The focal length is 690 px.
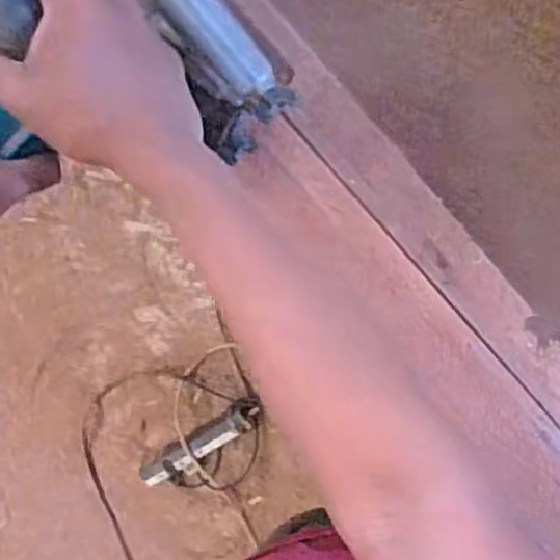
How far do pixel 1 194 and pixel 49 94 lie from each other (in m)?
0.118

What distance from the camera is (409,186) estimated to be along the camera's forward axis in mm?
750

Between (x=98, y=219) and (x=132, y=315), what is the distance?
0.198 meters

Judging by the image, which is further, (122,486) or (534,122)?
(122,486)

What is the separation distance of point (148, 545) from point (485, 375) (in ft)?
3.902

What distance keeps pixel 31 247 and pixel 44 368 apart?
24.3cm

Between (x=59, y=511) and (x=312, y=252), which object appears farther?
(x=59, y=511)

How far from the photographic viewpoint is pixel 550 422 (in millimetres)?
579

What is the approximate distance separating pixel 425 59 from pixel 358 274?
0.509 metres

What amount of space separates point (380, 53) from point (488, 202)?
0.907ft

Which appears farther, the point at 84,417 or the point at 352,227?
the point at 84,417

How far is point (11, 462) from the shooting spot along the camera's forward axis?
1.532 m

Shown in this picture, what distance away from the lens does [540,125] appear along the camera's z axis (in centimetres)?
105.2

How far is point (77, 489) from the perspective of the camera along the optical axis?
1.555 metres

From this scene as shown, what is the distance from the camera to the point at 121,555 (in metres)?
1.547

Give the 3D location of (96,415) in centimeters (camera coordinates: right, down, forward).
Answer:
(-38.0, 29.6, 154.4)

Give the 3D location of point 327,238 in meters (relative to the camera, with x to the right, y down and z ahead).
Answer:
(0.043, -0.032, 0.601)

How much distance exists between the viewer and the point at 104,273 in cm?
154.6

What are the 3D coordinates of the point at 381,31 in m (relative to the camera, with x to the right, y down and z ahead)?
(0.143, -0.320, 0.983)

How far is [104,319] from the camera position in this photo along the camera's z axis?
155.0cm

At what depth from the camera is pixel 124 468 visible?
155.4 centimetres

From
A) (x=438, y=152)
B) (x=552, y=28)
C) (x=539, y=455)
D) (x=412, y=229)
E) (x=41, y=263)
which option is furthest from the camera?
(x=41, y=263)

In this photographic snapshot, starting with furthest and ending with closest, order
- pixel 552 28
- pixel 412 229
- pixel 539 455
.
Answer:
pixel 552 28 > pixel 412 229 > pixel 539 455
